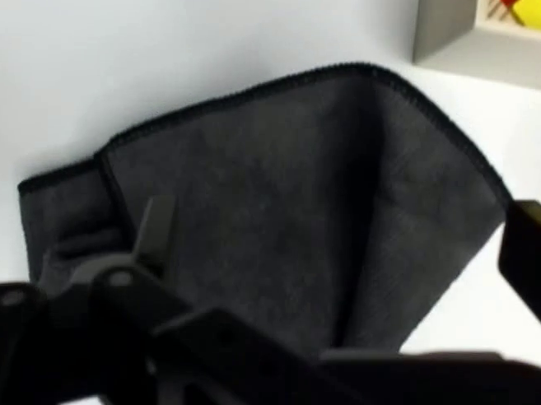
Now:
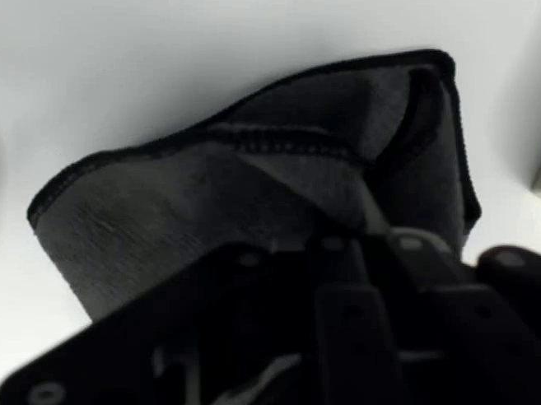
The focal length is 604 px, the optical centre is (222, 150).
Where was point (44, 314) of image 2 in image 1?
hidden
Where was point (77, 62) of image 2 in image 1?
out of view
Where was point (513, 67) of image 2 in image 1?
out of view
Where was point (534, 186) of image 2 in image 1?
[414, 59]
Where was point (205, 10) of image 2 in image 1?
[73, 2]
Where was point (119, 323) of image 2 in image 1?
on the gripper
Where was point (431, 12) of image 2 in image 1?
out of view
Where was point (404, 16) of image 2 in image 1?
out of view
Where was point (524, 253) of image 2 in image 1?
on the gripper
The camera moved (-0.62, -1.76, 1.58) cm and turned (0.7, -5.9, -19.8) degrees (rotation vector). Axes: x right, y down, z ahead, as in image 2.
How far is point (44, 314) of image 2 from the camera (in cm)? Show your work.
Same point in image 1: hidden, so can't triangulate
Estimated depth ≈ 26.5 cm
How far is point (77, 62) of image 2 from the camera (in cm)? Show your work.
Same point in image 1: out of view, so can't triangulate
Estimated depth ≈ 27.7 cm
